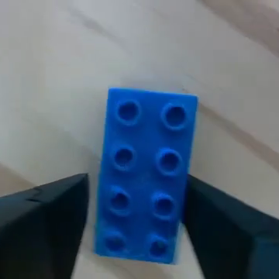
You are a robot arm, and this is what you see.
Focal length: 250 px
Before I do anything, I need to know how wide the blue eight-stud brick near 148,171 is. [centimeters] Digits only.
3
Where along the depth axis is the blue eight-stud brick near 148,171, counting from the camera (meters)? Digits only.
0.09
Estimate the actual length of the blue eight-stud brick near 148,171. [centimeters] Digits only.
6
